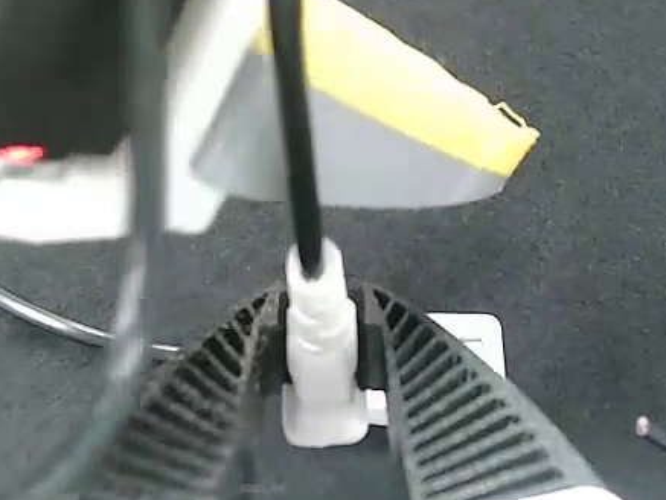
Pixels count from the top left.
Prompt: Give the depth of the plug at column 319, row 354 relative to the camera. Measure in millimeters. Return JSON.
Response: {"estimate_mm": 122}

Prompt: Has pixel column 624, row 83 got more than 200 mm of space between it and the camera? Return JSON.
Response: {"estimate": true}

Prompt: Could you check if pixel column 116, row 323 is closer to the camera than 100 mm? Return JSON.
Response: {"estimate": false}

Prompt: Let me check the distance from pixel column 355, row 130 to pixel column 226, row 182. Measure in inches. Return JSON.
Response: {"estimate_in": 0.8}

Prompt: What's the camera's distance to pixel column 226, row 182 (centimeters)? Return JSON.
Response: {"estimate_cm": 9.9}

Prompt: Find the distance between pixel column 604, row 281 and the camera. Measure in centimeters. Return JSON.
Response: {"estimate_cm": 21.3}

